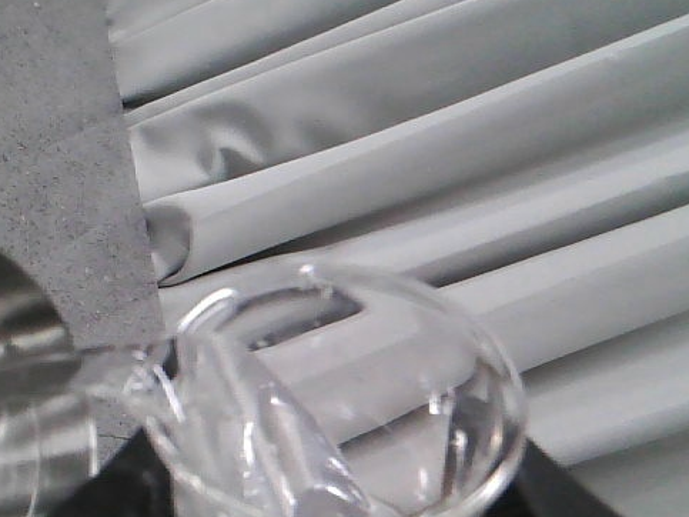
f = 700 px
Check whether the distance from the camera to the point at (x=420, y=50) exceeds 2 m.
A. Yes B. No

B

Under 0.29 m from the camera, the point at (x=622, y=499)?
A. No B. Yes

A

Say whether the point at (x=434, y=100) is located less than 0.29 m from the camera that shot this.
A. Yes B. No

B

